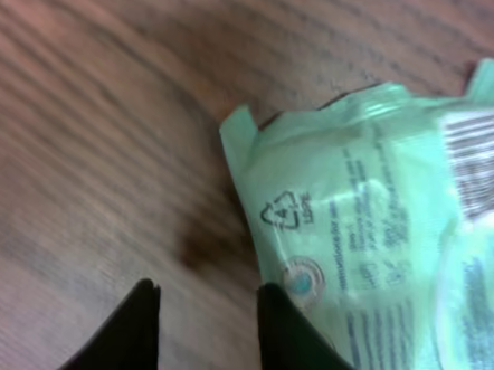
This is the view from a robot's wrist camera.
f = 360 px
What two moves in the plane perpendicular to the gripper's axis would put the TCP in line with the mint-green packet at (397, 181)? 4.5 cm to the right and 3.0 cm up
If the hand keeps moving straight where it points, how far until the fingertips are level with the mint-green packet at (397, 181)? 0.9 cm
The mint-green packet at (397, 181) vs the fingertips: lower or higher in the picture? higher
